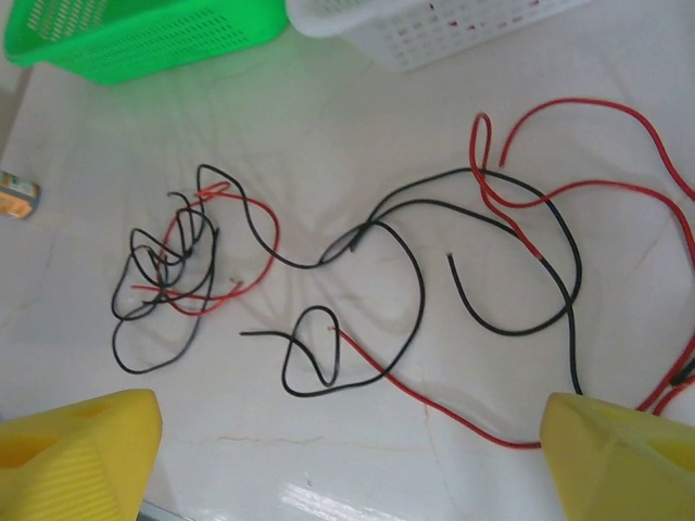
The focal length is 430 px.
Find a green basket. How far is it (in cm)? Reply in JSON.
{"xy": [104, 40], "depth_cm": 41.0}
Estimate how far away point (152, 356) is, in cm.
39.2
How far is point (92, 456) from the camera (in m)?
0.07
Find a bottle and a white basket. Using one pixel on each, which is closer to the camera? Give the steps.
Bottle: at (17, 192), depth ~ 52.7 cm
White basket: at (406, 35), depth ~ 28.8 cm
Compare the depths: 28.8 < 52.7
Closer: white basket
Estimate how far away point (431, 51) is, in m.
0.32
